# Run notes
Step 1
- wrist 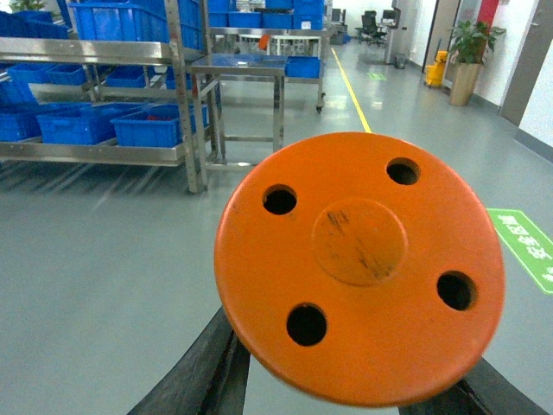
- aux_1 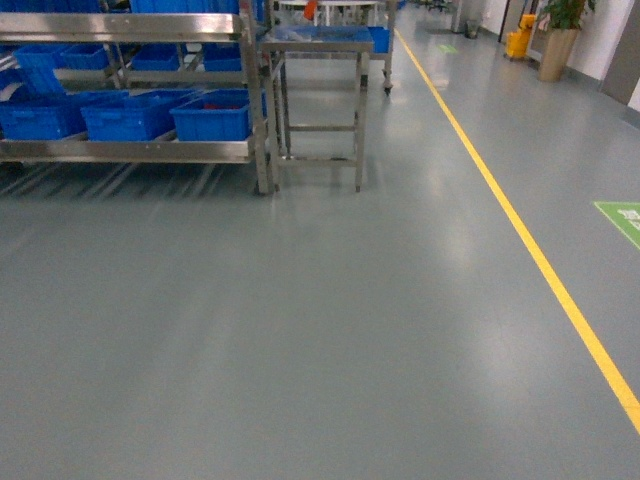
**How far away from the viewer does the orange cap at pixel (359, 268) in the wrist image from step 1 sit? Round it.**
3 inches

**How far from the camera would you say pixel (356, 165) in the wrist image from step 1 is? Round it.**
3 inches

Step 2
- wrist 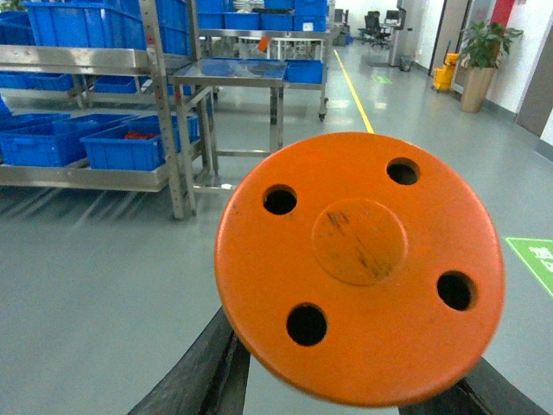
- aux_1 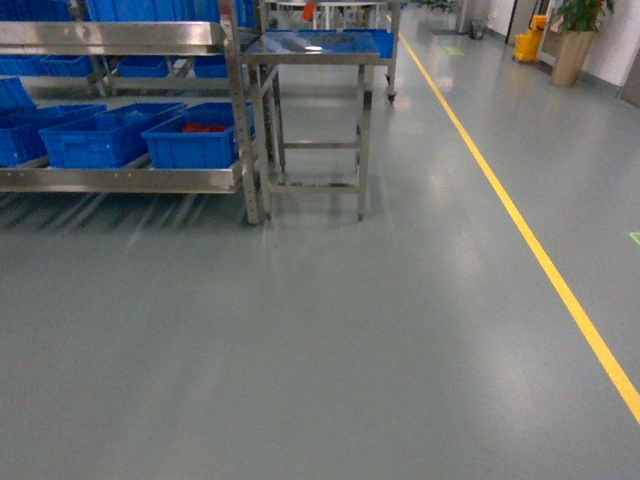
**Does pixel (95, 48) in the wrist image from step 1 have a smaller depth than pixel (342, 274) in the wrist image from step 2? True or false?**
false

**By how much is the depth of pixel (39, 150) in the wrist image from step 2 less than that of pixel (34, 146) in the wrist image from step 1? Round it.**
11 inches

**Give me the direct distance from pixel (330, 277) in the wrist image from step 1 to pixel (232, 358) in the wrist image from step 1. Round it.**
1 inch

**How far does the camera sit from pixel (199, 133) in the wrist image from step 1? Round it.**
84 inches

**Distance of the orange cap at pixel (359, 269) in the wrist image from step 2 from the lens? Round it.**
3 inches

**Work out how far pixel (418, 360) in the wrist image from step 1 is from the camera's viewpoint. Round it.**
3 inches

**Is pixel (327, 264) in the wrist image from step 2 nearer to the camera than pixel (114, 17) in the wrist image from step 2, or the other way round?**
pixel (327, 264) in the wrist image from step 2

